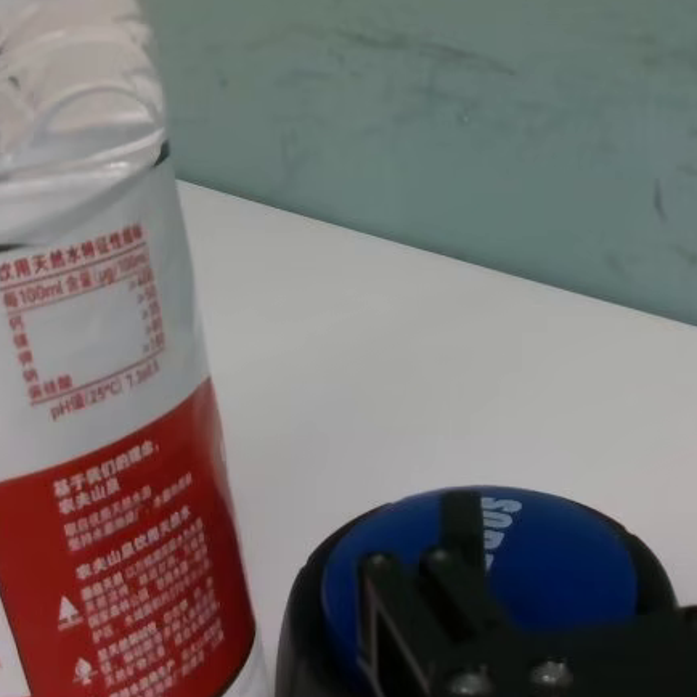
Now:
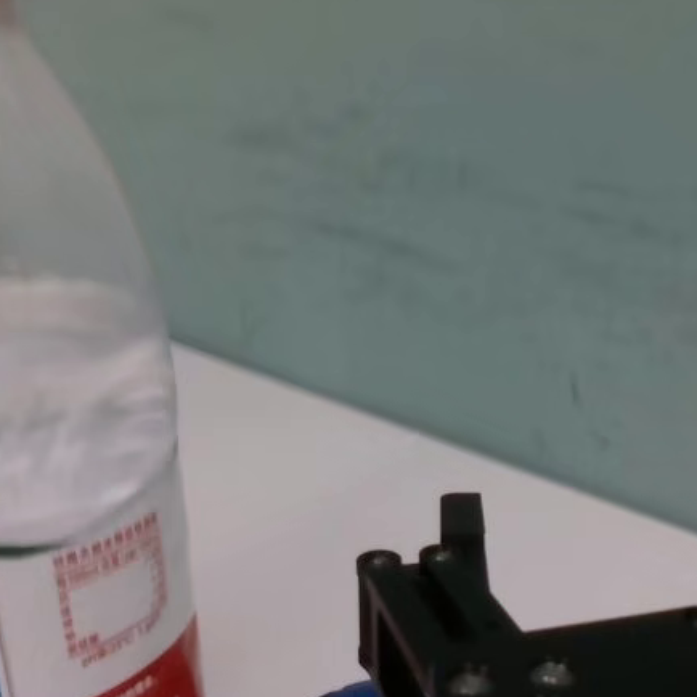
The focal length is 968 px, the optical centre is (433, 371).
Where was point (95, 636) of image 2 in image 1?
[66, 379]
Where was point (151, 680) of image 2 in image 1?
[152, 446]
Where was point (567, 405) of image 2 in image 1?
[646, 225]
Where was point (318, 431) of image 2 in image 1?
[366, 270]
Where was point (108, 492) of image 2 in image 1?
[69, 179]
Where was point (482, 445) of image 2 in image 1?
[547, 280]
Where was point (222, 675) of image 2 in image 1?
[263, 504]
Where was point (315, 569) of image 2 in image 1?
[365, 401]
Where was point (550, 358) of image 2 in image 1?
[626, 171]
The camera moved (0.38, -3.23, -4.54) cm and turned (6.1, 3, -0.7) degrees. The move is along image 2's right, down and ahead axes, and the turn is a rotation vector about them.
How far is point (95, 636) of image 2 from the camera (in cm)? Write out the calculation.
Match in image 1: (66, 379)
Lens distortion: small
With the camera's turn undone = (66, 379) rotated by (-6.1, -3, 0.7) degrees = (3, 479)
Shift in y = 479 - 636 = -157 px
Pixels from centre = 479 - 371 = 108 px
Depth = (focal length * move down - pixels from centre * move ahead) / shift = (968 * (-3.23) - 108 * (-4.54)) / (-157) = (-3126.64 - (-490.32)) / (-157) = -2636.32 / (-157) = 16.8 cm
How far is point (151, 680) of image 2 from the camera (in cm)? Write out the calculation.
Match in image 1: (152, 446)
Lens distortion: small
With the camera's turn undone = (152, 446) rotated by (-6.1, -3, 0.7) degrees = (90, 549)
Shift in y = 549 - 680 = -131 px
Pixels from centre = 549 - 371 = 178 px
Depth = (focal length * move down - pixels from centre * move ahead) / shift = (968 * (-3.23) - 178 * (-4.54)) / (-131) = (-3126.64 - (-808.12)) / (-131) = -2318.52 / (-131) = 17.7 cm
